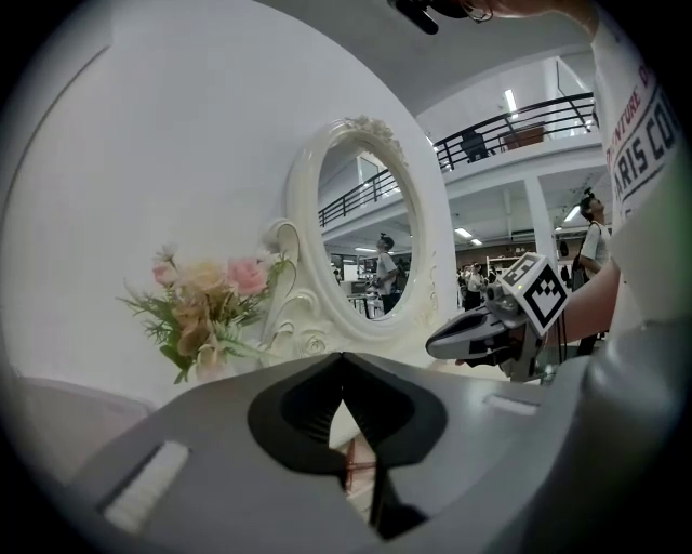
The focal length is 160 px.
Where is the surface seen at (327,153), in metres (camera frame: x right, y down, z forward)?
(-0.037, -0.285, 0.327)

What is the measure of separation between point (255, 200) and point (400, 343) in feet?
1.719

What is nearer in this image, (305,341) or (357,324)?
(305,341)

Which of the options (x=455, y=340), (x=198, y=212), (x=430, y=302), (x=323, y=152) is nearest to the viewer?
(x=455, y=340)

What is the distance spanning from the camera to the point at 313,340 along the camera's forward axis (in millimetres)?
282

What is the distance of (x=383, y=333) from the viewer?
0.405m

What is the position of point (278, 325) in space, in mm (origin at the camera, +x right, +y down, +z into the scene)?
(-109, 83, 260)

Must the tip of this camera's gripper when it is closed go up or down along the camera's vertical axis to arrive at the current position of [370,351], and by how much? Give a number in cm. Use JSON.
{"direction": "down", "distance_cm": 13.8}

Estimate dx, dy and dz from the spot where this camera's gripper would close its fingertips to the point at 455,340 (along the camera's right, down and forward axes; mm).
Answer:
(135, 29, 67)

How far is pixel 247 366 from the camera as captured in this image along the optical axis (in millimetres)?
238

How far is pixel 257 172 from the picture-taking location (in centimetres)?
26.5

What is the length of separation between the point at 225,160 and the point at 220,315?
28.4cm

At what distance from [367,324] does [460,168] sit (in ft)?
11.027

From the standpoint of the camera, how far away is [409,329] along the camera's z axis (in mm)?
492

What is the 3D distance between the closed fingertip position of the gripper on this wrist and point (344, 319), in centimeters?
22.4

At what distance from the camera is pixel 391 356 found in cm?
43.1

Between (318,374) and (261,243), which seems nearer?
(318,374)

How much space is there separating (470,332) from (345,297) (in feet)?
0.757

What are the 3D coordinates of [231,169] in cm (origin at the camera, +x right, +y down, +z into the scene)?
(-20.5, -19.7, 23.6)

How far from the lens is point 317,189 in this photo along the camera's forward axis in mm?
298

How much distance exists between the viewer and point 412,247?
0.601m

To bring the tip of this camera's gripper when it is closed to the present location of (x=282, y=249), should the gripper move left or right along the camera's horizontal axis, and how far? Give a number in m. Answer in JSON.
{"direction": "left", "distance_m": 0.112}

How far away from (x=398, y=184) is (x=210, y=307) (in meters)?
0.663

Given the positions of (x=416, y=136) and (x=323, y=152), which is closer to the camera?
(x=323, y=152)

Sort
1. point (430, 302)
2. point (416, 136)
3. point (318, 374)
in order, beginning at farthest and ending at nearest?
point (416, 136), point (430, 302), point (318, 374)

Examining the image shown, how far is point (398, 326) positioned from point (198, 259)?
0.485 metres

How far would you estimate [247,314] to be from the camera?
7.15 inches
